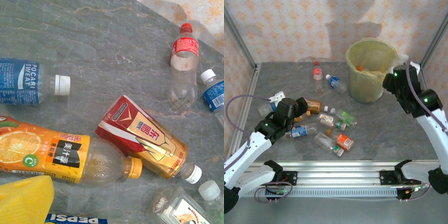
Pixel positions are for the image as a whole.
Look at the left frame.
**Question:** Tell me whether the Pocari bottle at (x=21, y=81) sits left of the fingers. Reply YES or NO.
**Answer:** YES

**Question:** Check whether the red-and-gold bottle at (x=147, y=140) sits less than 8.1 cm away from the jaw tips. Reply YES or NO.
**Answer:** NO

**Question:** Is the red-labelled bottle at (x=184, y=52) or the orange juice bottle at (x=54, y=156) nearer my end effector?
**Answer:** orange juice bottle

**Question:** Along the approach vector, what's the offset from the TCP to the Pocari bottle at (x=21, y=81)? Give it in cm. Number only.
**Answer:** 15.8

